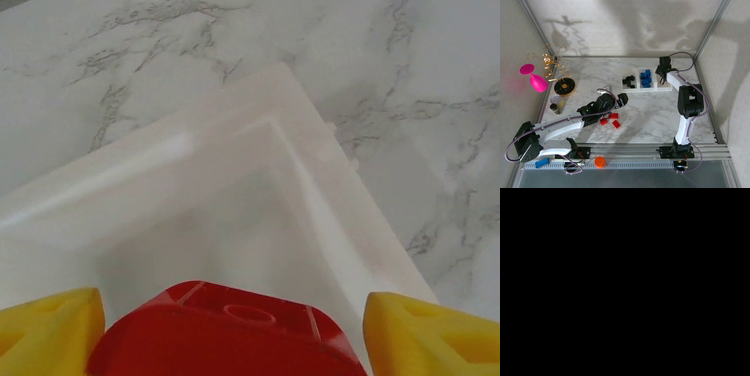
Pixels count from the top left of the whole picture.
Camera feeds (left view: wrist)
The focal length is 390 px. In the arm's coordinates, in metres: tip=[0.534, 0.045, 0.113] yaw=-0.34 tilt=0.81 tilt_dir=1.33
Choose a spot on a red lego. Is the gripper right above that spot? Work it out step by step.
Red lego: pixel (233, 340)
Going straight down, the gripper lands at: (234, 310)
Offset right in the image ≈ 0.003 m
Offset up in the image ≈ -0.004 m
Image right, in the arm's axes = (cos(yaw), sin(yaw)) = (cos(-0.34), sin(-0.34)) = (0.943, -0.333)
Image up, in the arm's axes = (-sin(yaw), cos(yaw)) = (0.333, 0.943)
Move = offset right × image right + offset up × image up = 0.003 × (0.943, -0.333) + (-0.004) × (0.333, 0.943) = (0.001, -0.005) m
New position = tip + move = (0.534, 0.045) + (0.001, -0.005) = (0.535, 0.040) m
Distance to move = √(0.001² + (-0.005)²) = 0.005 m
Lined up (within 0.02 m)? 0.005 < 0.02, so yes
